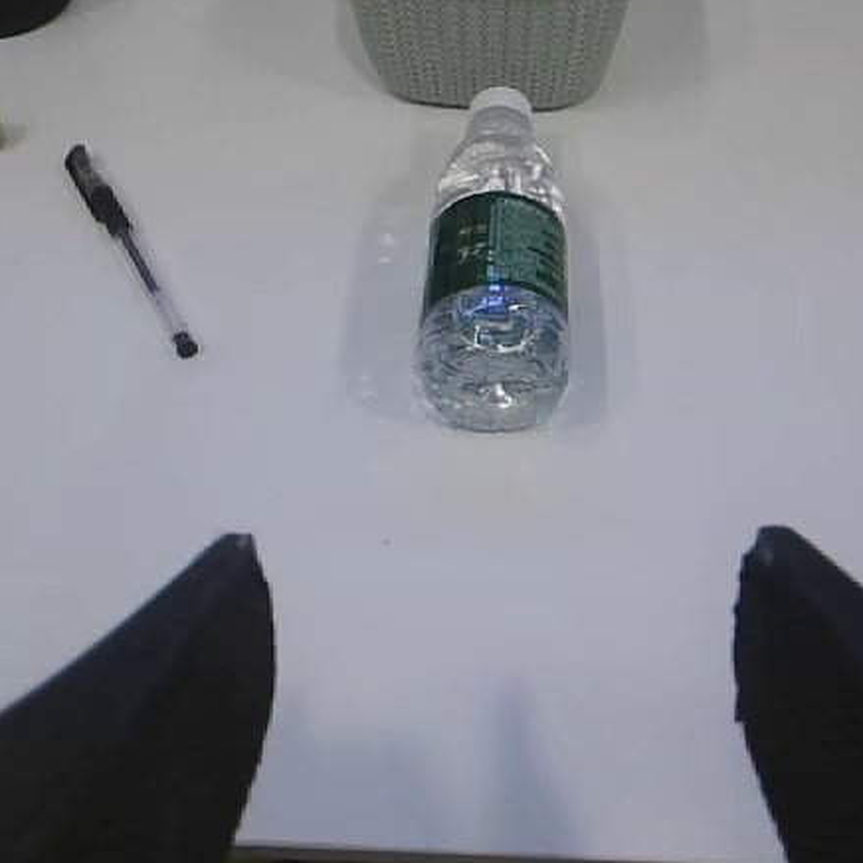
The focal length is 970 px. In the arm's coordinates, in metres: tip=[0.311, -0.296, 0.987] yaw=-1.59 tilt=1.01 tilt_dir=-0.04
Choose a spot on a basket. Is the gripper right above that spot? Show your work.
Basket: pixel (489, 14)
Where the gripper would land: (471, 825)
Offset right in the image ≈ 0.009 m
Offset up in the image ≈ 0.351 m
Image right, in the arm's axes = (cos(yaw), sin(yaw)) = (cos(-1.59), sin(-1.59)) = (-0.019, -1.000)
Image up, in the arm's axes = (-sin(yaw), cos(yaw)) = (1.000, -0.019)
Move = offset right × image right + offset up × image up = 0.009 × (-0.019, -1.000) + 0.351 × (1.000, -0.019) = (0.351, -0.016) m
New position = tip + move = (0.311, -0.296) + (0.351, -0.016) = (0.662, -0.312) m
Length of the move = √(0.351² + (-0.016)²) = 0.351 m
Lined up (within 0.02 m)? 0.351 ≥ 0.02, so no
